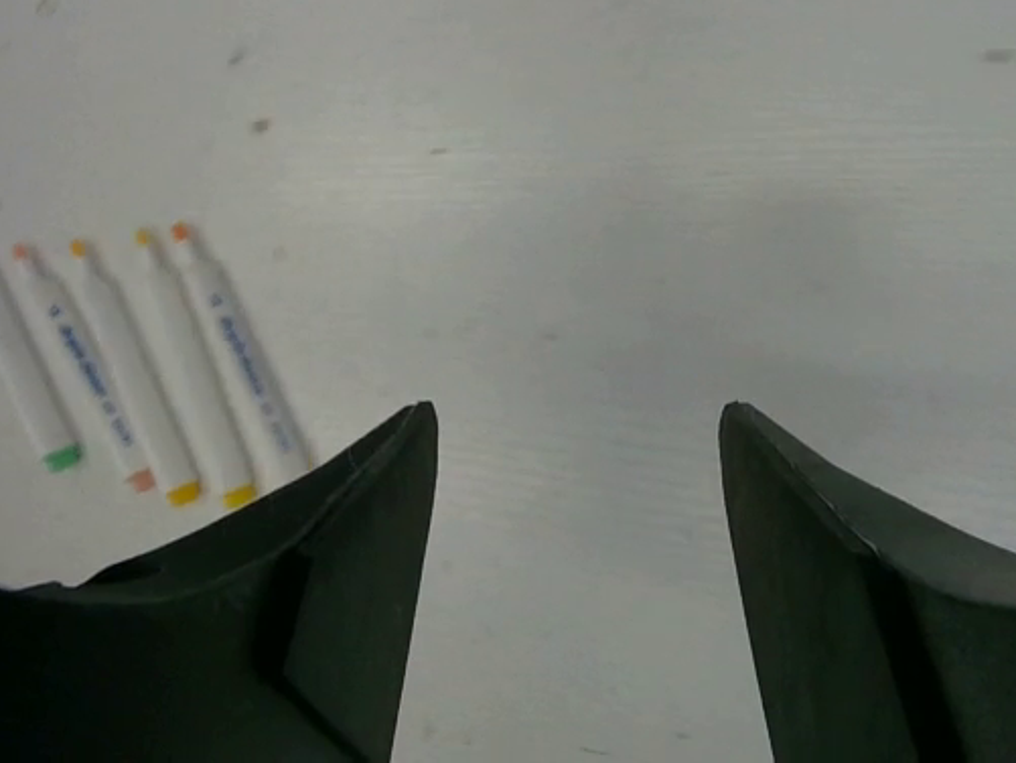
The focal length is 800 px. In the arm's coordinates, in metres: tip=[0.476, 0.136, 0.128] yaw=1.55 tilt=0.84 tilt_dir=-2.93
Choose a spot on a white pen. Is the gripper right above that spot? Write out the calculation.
White pen: at (47, 295)
Going straight down, the gripper lands at: (668, 320)
Error right in the picture ~ -0.244 m
Error up in the picture ~ 0.005 m
Picture right, in the arm's axes = (cos(yaw), sin(yaw)) = (cos(1.55), sin(1.55)) = (0.021, 1.000)
Picture up, in the arm's axes = (-sin(yaw), cos(yaw)) = (-1.000, 0.021)
Move = error right * picture right + error up * picture up = -0.244 * (0.021, 1.000) + 0.005 * (-1.000, 0.021) = (-0.010, -0.244) m
Target = tip + move = (0.476, 0.136) + (-0.010, -0.244) = (0.466, -0.108) m
Distance to move = sqrt((-0.010)**2 + (-0.244)**2) = 0.244 m
Lined up (within 0.02 m)? 0.244 >= 0.02, so no
